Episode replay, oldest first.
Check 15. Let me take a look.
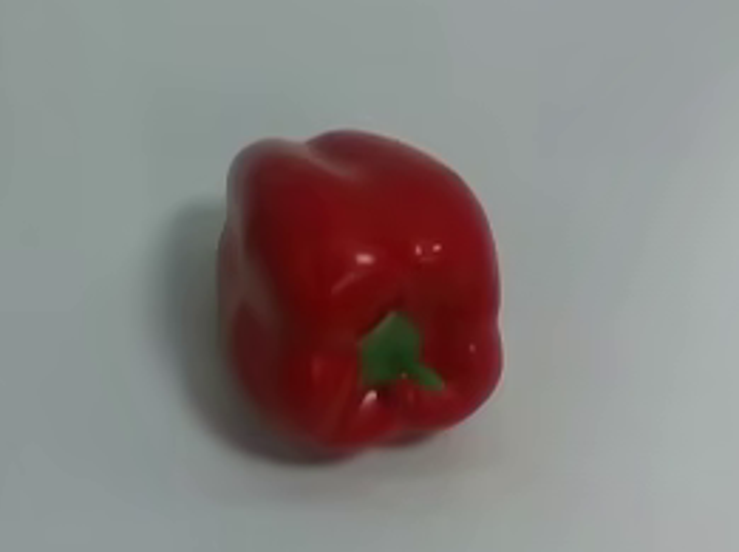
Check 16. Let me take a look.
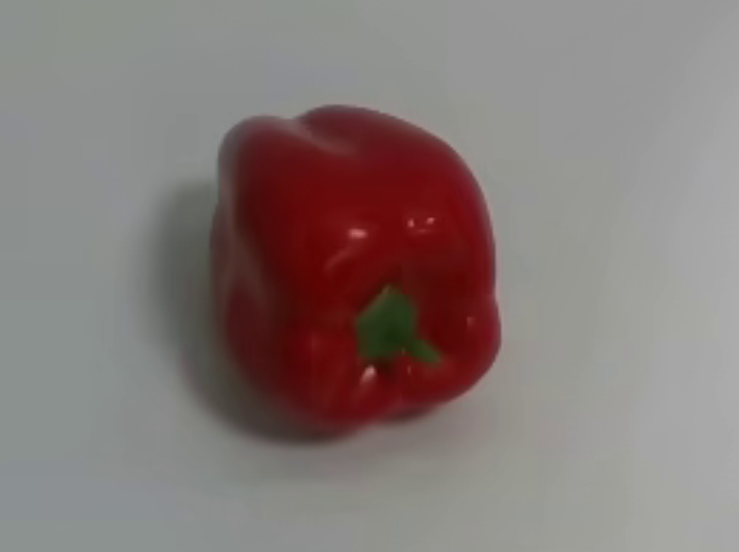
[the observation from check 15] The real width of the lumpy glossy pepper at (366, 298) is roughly 2.8 inches.
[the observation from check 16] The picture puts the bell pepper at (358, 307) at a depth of 16.7 inches.
